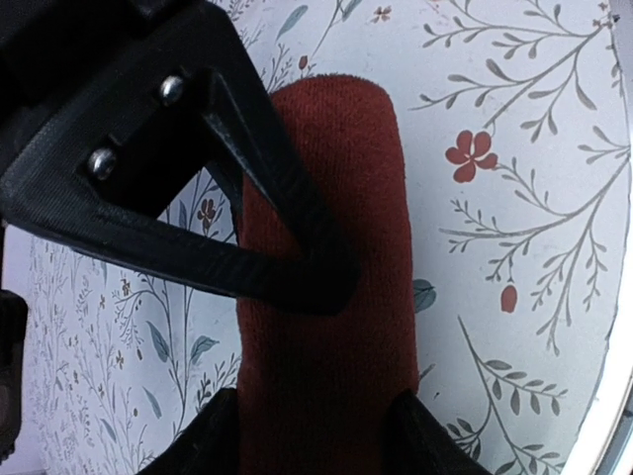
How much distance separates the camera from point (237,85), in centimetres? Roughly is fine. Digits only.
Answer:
7
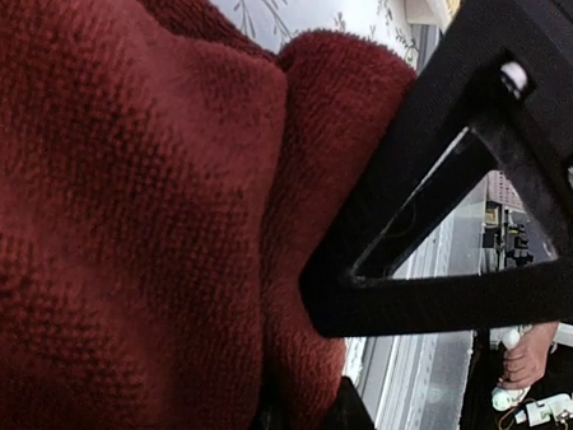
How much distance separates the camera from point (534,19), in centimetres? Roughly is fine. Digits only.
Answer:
6
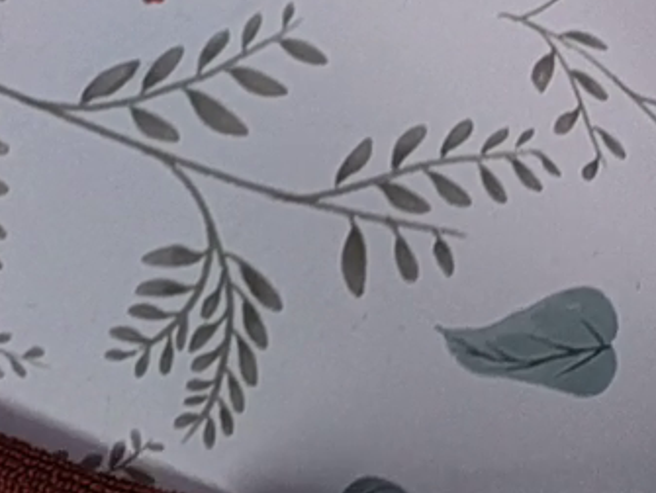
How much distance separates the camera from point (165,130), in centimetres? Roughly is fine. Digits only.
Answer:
10
